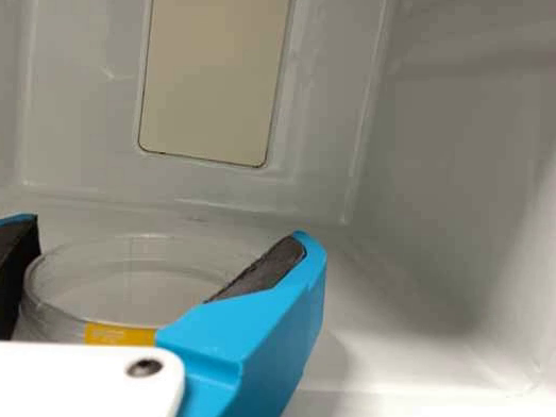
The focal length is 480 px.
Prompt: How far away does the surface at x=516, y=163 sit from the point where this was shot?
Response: about 8.0 inches

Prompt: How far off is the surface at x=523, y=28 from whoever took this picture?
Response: about 8.3 inches

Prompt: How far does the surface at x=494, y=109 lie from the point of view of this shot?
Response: about 8.7 inches

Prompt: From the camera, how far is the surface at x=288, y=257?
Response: about 4.3 inches

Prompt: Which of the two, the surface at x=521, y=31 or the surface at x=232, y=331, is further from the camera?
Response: the surface at x=521, y=31

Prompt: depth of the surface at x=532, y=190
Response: about 7.5 inches

